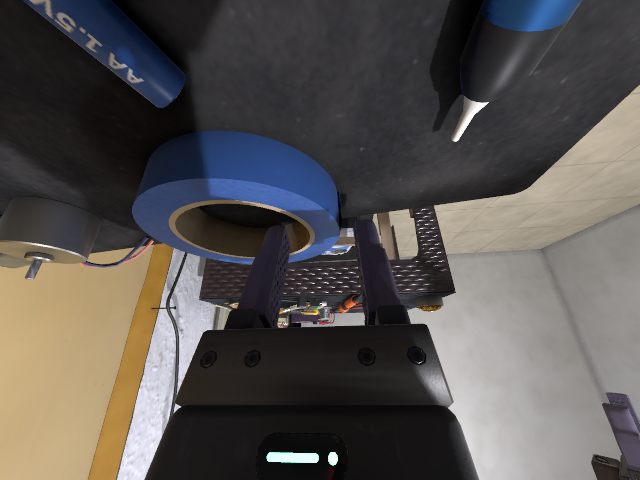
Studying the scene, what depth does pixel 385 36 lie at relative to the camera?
0.223 feet

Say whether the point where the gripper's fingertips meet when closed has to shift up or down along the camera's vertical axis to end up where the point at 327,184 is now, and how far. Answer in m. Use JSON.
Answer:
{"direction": "up", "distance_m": 0.026}

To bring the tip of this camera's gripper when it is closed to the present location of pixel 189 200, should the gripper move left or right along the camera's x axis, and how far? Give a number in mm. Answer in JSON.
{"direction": "left", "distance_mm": 59}

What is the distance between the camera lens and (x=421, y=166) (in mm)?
121

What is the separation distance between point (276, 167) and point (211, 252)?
0.096 metres

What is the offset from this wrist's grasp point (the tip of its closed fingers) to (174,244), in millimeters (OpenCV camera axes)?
(-95, 6, 17)

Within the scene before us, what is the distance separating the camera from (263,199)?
0.333ft

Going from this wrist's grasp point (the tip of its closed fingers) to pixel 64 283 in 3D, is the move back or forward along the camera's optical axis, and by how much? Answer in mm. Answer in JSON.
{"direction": "forward", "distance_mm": 179}

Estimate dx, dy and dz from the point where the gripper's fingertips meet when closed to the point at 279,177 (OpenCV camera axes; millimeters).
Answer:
(-18, -23, -34)

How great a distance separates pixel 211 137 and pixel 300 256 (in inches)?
3.98

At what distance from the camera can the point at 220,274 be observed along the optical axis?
527mm

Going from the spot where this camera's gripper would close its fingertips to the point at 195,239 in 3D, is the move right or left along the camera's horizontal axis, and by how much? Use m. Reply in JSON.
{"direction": "left", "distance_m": 0.082}

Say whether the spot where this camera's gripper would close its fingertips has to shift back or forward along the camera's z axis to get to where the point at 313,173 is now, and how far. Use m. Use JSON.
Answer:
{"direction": "back", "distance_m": 0.019}

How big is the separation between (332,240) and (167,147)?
0.097m

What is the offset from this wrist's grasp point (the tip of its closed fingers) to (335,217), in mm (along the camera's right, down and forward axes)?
(8, -9, -8)

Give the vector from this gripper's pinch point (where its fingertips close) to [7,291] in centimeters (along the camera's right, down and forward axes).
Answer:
(-35.3, 6.2, 12.6)

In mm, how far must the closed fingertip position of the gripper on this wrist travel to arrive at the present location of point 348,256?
2376

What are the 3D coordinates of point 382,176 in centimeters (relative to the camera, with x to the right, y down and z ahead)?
(3.5, -3.6, 12.8)

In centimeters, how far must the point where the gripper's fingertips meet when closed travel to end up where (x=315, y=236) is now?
1.1

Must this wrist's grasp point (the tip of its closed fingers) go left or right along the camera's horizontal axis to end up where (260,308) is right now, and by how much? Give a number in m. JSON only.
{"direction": "left", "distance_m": 0.024}
